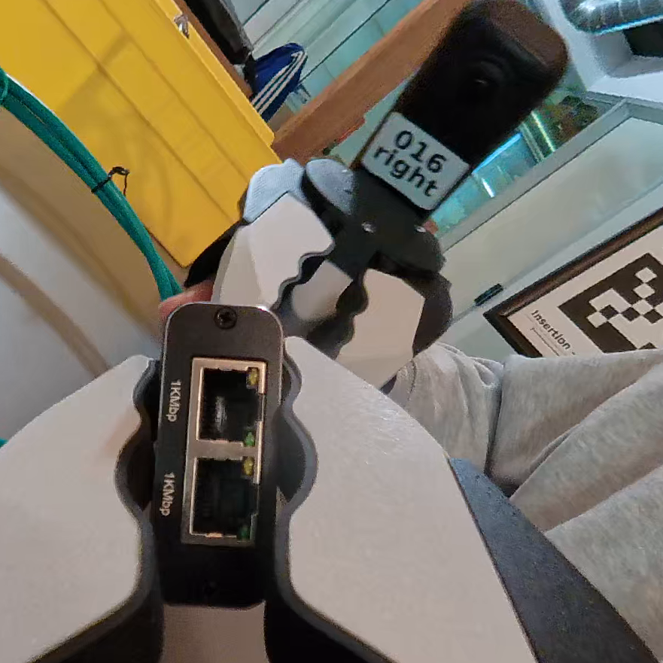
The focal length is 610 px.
does the little black switch at <218, 447> sit further than 5 centimeters away from the lens
(Y/N)
Y
distance from camera to the spot at pixel <22, 580>? I need it in cm.
6.6 centimeters
Can you tell me which is farther away, the spot at pixel <541, 211> or the spot at pixel <381, 456>?
the spot at pixel <541, 211>
How far off is the spot at pixel <343, 505> from whoever took this picture? I need it in cm.
8.5 centimeters
Does the spot at pixel <98, 433> fall at a range of less than 20 centimeters from the camera? (Y/N)
Y
